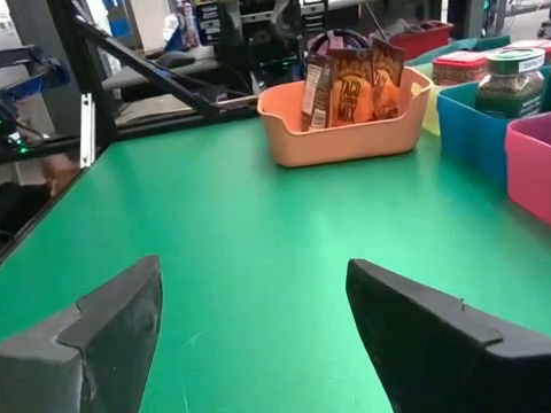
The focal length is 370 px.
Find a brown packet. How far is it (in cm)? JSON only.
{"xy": [351, 92], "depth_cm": 47.8}
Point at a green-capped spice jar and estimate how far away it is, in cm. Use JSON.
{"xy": [510, 91], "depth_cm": 36.4}
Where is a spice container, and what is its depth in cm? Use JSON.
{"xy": [459, 67], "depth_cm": 49.2}
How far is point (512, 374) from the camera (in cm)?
5.4
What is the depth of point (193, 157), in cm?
58.7
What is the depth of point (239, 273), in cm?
32.9
